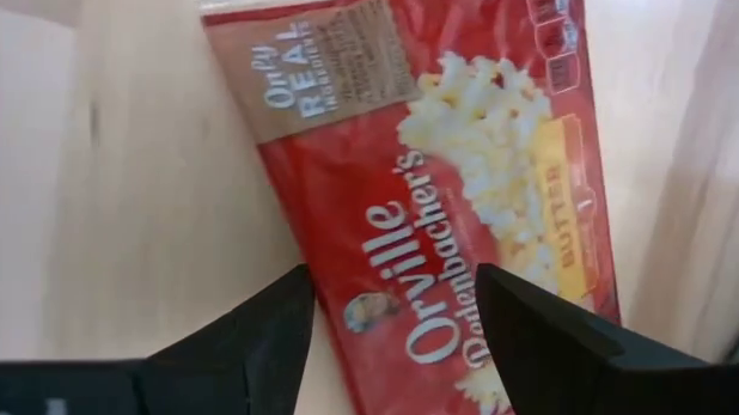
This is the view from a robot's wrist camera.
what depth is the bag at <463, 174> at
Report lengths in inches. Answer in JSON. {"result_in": 4.4}
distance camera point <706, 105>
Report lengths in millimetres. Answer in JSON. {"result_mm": 161}
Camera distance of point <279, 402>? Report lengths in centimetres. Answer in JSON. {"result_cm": 7.5}
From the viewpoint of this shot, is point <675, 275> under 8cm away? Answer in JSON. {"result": false}
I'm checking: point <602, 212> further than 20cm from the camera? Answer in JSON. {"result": false}
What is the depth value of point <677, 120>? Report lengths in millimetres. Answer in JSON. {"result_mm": 156}
